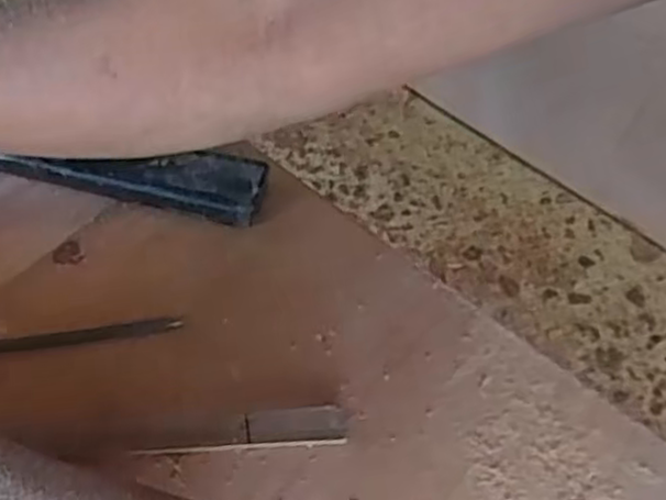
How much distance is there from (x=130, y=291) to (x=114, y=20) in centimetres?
13.9

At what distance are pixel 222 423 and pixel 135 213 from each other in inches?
4.73

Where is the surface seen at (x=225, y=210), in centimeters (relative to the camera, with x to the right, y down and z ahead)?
(-5.3, -2.0, 38.2)

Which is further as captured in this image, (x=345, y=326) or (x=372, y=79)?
(x=345, y=326)

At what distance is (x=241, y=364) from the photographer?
356 millimetres

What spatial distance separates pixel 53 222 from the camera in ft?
1.256

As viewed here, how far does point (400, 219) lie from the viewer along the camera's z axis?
4.612 ft

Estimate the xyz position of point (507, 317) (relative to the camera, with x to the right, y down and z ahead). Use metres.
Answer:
(0.267, 0.101, 1.319)

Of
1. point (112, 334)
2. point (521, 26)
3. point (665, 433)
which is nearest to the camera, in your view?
point (521, 26)

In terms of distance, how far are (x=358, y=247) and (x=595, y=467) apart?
0.453 feet

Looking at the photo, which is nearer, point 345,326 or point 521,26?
point 521,26

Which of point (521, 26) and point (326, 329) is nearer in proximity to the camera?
point (521, 26)

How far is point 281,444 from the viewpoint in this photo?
341 millimetres

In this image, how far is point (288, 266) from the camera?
39.3cm

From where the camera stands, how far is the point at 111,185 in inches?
14.97

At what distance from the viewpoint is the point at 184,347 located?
355 millimetres

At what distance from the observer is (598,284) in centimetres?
137.9

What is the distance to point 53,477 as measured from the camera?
0.259 metres

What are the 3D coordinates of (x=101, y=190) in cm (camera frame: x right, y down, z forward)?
(-11.9, -3.0, 38.6)

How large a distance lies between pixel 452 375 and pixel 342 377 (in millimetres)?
50

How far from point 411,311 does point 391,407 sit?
50mm

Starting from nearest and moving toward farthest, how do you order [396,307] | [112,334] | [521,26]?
1. [521,26]
2. [112,334]
3. [396,307]

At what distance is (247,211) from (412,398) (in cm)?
11.4
